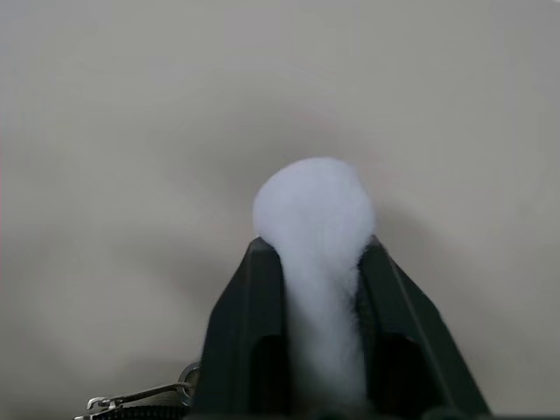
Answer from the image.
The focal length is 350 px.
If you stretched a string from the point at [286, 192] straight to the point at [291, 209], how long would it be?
0.5 centimeters.

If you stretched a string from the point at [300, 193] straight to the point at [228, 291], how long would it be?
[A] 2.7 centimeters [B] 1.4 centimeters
A

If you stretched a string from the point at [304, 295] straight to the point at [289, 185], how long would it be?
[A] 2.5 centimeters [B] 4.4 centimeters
A

